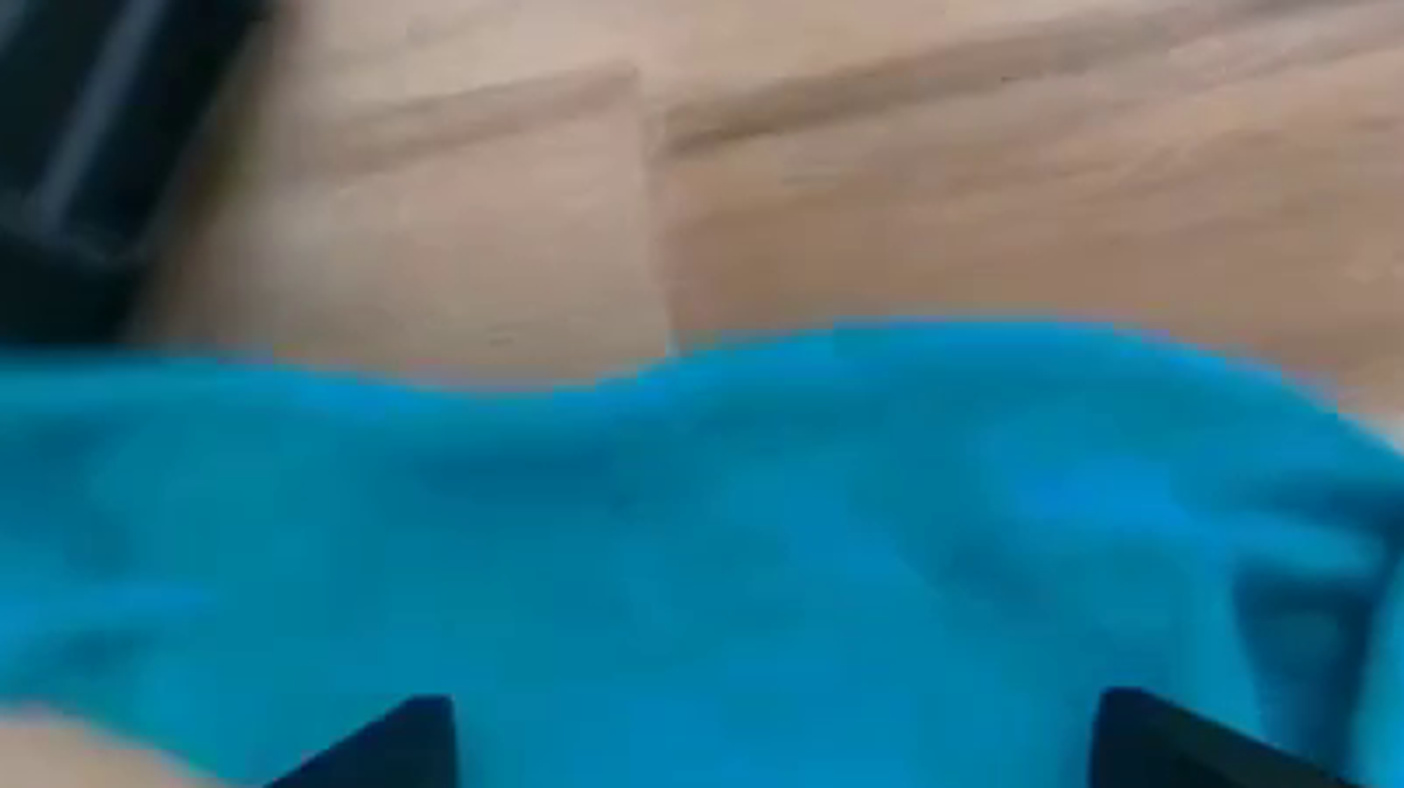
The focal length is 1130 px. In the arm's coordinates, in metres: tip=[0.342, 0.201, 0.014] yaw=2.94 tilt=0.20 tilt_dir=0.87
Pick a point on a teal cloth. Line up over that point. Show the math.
Teal cloth: at (702, 667)
Spot straight below the gripper: (792, 668)
Offset right in the picture ≈ -0.010 m
Offset up in the picture ≈ -0.001 m
Picture right, in the arm's axes = (cos(yaw), sin(yaw)) = (cos(2.94), sin(2.94)) = (-0.980, 0.200)
Picture up, in the arm's axes = (-sin(yaw), cos(yaw)) = (-0.200, -0.980)
Move = offset right × picture right + offset up × picture up = -0.010 × (-0.980, 0.200) + (-0.001) × (-0.200, -0.980) = (0.010, -0.001) m
Goal = tip + move = (0.342, 0.201) + (0.010, -0.001) = (0.352, 0.200) m
Length of the move = √(0.010² + (-0.001)²) = 0.010 m
Already lined up (within 0.02 m)? 0.010 < 0.02, so yes
